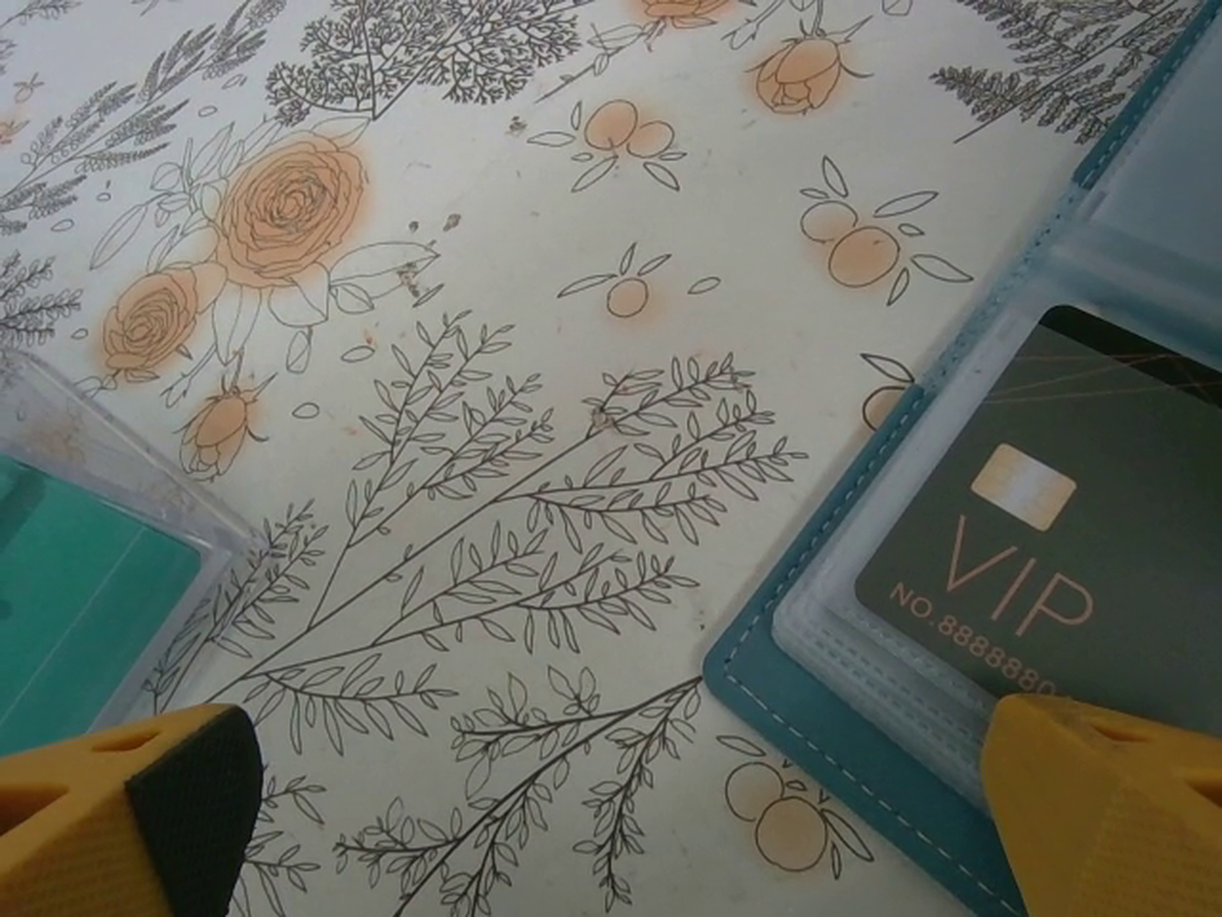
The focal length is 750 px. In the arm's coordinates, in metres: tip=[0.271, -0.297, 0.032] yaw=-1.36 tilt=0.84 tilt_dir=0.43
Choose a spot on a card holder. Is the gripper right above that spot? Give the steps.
Card holder: at (835, 705)
Where the gripper would land: (657, 740)
Error right in the image ≈ 0.027 m
Error up in the image ≈ 0.005 m
Image right, in the arm's axes = (cos(yaw), sin(yaw)) = (cos(-1.36), sin(-1.36)) = (0.209, -0.978)
Image up, in the arm's axes = (-sin(yaw), cos(yaw)) = (0.978, 0.209)
Move = error right × image right + error up × image up = 0.027 × (0.209, -0.978) + 0.005 × (0.978, 0.209) = (0.011, -0.025) m
Target = tip + move = (0.271, -0.297) + (0.011, -0.025) = (0.282, -0.322) m
Length of the move = √(0.011² + (-0.025)²) = 0.027 m
Lined up (within 0.02 m)? 0.027 ≥ 0.02, so no
